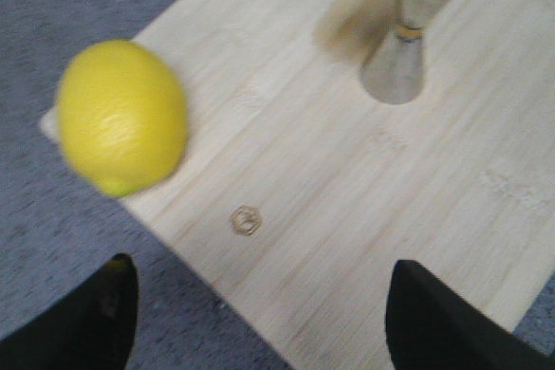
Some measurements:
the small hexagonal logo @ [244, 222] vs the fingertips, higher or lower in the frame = higher
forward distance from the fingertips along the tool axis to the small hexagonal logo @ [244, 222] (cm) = 14
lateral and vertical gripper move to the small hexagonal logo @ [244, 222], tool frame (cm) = left 1, down 5
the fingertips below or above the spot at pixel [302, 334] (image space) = above
